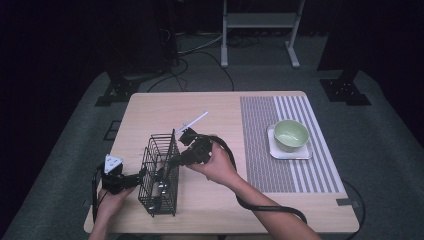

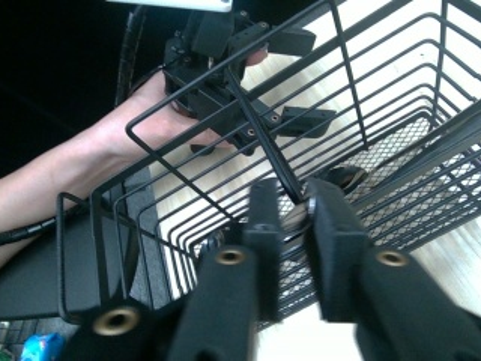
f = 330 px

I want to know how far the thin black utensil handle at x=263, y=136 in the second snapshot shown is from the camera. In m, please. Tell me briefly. Around 0.15 m.
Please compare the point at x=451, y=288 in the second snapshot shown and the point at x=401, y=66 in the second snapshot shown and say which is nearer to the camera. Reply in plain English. The point at x=451, y=288 in the second snapshot shown, it seems.
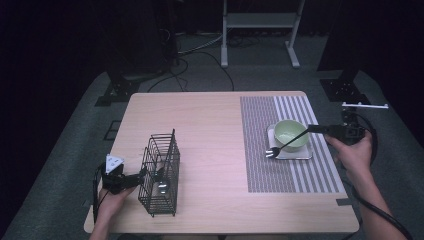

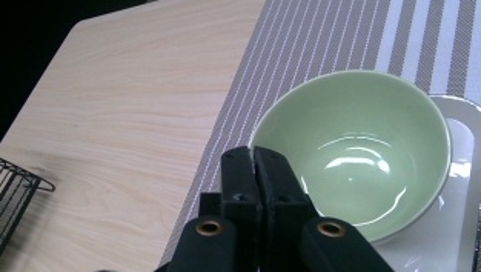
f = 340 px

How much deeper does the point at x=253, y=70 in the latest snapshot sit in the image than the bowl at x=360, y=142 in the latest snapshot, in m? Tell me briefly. 0.13 m.
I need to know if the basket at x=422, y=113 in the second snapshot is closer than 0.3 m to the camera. Yep
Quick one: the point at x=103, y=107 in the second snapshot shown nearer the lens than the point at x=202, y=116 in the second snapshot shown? Nope
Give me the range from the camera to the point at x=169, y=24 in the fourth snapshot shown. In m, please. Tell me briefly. 0.53 m.
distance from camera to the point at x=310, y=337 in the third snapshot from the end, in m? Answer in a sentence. It's roughly 0.22 m from the lens.
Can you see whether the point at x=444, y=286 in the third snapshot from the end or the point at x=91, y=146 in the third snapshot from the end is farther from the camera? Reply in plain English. Probably the point at x=91, y=146 in the third snapshot from the end.
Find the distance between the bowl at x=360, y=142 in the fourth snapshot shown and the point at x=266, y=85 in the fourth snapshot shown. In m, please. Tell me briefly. Roughly 0.14 m in a straight line.
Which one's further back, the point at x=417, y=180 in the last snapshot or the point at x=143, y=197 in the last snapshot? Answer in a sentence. The point at x=143, y=197 in the last snapshot is further.
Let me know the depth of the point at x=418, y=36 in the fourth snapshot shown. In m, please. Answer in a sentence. That's 0.31 m.
